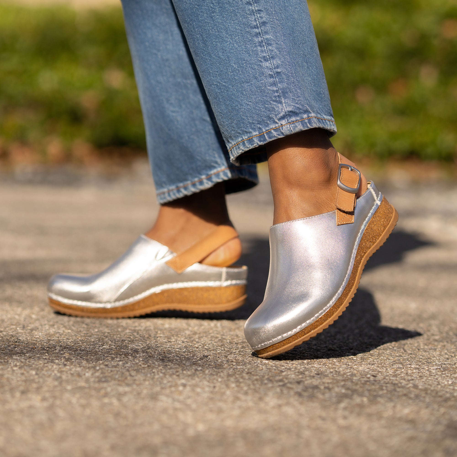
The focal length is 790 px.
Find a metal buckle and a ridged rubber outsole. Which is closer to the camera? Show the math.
Metal buckle: pixel (346, 187), depth ~ 88.6 cm
Ridged rubber outsole: pixel (165, 303), depth ~ 103.1 cm
Depths: 88.6 < 103.1
Closer to the camera: metal buckle
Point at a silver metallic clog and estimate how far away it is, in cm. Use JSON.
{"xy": [151, 283], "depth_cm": 103.1}
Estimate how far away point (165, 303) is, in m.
1.031
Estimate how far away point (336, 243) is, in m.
0.871
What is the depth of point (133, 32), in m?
1.055
